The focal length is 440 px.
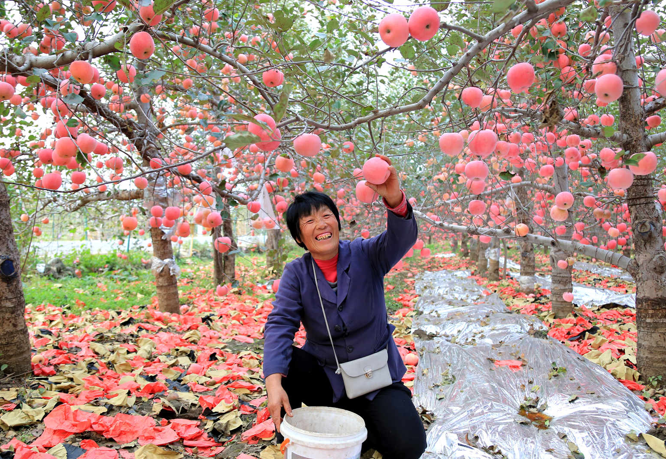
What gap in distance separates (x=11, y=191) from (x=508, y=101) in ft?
17.3

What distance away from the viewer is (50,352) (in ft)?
11.0

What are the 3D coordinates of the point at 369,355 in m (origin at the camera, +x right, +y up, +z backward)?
(0.17, -0.59, -2.08)

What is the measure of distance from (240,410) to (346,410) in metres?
0.86

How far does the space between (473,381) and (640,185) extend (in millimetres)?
1640

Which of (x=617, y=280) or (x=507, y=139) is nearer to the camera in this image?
(x=507, y=139)

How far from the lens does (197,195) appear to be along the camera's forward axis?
366cm

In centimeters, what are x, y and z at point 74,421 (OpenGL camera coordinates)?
(-126, -94, -225)

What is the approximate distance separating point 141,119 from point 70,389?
2.99 m

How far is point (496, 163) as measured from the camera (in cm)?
412

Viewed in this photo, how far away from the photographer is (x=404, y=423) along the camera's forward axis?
195 centimetres

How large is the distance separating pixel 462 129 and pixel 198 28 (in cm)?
201

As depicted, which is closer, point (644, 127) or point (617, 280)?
point (644, 127)

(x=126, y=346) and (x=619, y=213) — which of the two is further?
(x=619, y=213)

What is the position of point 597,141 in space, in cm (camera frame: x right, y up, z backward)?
(267, 89, -430)

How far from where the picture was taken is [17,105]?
267 centimetres

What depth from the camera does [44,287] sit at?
7560 millimetres

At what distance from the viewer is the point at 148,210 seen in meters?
5.40

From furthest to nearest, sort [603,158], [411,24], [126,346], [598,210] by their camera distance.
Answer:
[126,346]
[598,210]
[603,158]
[411,24]

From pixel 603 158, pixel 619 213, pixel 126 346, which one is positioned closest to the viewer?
pixel 603 158

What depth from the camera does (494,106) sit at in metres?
1.97

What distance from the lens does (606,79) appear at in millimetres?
1372

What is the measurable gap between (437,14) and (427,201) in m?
5.53
